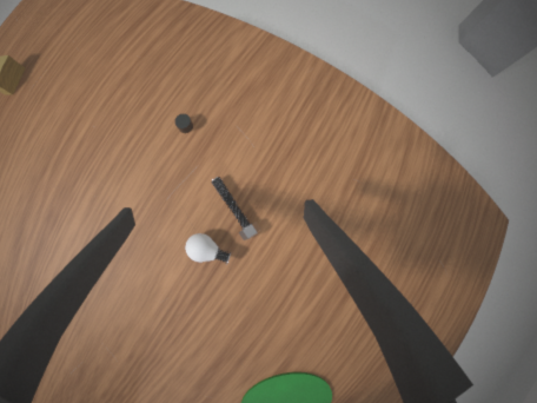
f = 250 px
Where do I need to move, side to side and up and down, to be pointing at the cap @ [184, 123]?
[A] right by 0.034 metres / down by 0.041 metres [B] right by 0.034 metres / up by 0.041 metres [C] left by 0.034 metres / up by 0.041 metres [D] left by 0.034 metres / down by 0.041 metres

[C] left by 0.034 metres / up by 0.041 metres

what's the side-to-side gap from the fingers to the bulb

left by 0.013 metres

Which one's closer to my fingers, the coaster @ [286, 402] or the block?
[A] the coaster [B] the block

[A] the coaster

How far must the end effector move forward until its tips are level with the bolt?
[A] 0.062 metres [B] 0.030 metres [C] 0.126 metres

[A] 0.062 metres

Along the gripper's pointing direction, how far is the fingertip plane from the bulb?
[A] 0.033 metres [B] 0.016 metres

[A] 0.033 metres

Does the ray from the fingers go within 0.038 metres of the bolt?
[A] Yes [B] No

[A] Yes

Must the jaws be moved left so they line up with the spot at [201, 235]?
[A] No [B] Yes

[B] Yes

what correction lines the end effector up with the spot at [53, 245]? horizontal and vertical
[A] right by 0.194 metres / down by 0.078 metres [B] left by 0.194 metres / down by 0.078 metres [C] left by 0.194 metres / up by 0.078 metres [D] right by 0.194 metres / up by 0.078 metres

[B] left by 0.194 metres / down by 0.078 metres

